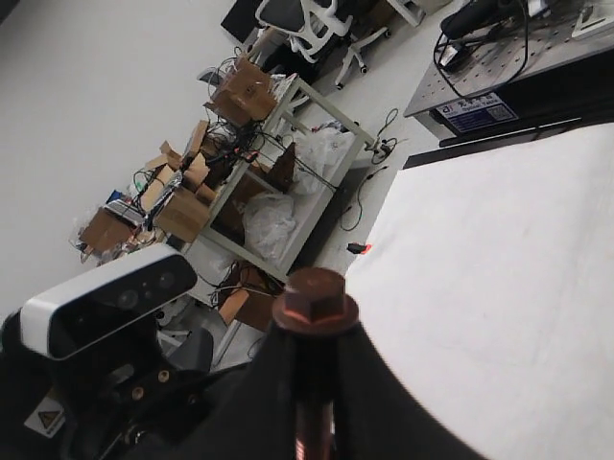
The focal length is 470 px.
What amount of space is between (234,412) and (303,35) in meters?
4.208

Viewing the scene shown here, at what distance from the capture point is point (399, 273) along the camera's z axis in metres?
0.698

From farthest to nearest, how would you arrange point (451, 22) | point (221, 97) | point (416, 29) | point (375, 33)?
point (375, 33) → point (416, 29) → point (221, 97) → point (451, 22)

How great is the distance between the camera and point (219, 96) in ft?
8.419

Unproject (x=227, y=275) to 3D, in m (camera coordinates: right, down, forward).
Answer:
(-0.491, 0.371, 2.721)

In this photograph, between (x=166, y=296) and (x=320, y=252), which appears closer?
(x=166, y=296)

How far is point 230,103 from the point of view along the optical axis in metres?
2.583

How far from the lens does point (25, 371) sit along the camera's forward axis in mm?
179

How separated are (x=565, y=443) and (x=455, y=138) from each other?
57.0 cm

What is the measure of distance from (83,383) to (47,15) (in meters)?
4.687

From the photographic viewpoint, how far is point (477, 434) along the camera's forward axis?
0.452m

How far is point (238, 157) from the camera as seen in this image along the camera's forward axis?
251.6 cm

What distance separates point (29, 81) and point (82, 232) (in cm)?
133.8

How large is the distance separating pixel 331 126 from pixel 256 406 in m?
3.051

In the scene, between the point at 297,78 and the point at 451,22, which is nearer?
the point at 451,22

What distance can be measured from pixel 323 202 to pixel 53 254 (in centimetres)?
234.6

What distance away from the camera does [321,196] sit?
2.728m

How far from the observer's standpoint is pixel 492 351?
493mm

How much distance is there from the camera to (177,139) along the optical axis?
14.304 feet

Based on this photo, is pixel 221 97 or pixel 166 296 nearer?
pixel 166 296

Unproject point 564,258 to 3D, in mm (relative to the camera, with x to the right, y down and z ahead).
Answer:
(256, 48, 487)

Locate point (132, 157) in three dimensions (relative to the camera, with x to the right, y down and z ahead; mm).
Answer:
(-1571, -465, 4143)

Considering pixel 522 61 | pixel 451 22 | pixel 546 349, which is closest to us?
pixel 546 349
